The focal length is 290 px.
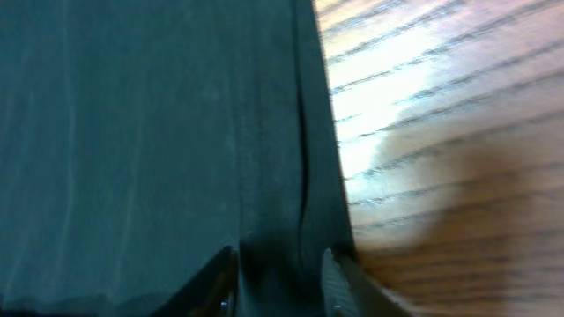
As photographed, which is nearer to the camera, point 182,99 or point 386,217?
point 386,217

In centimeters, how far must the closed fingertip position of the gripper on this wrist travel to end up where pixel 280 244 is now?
1.4

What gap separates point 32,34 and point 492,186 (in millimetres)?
253

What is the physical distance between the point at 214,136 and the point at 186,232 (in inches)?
1.80

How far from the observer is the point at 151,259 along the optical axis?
0.459 ft

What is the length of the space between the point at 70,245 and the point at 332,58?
181mm

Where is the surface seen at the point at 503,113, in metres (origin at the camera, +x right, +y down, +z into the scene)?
(0.064, -0.013, 0.081)

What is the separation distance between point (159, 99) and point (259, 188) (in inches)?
2.61

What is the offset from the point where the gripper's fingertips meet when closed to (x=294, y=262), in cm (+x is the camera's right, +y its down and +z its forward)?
(0.6, 0.5, 1.2)

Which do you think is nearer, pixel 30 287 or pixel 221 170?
pixel 221 170

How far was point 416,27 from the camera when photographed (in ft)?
0.295

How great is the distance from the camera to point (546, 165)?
0.255 feet

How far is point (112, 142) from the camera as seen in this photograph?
15.0 centimetres

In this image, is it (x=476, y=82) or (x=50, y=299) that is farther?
(x=50, y=299)

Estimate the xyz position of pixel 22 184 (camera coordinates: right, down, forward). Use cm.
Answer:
(-17.2, 1.8, 18.9)

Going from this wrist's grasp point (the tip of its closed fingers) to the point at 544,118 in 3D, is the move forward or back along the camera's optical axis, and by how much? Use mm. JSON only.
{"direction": "back", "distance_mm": 17}

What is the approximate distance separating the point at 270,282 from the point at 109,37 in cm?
14.4

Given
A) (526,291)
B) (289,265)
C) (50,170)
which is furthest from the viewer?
(50,170)

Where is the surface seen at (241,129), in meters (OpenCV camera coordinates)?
(-0.015, -0.011, 0.115)

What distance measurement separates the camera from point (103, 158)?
153mm

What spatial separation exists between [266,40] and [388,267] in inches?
3.66

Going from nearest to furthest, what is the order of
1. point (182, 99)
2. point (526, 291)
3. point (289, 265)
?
point (526, 291) < point (289, 265) < point (182, 99)

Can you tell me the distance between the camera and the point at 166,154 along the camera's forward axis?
133mm

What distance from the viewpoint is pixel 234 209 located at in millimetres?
117

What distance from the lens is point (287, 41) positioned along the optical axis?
10.6 centimetres

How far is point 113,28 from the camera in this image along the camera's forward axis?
14.6 cm

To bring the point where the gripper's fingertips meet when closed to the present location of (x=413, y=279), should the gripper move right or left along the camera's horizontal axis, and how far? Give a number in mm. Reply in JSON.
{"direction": "right", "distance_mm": 44}
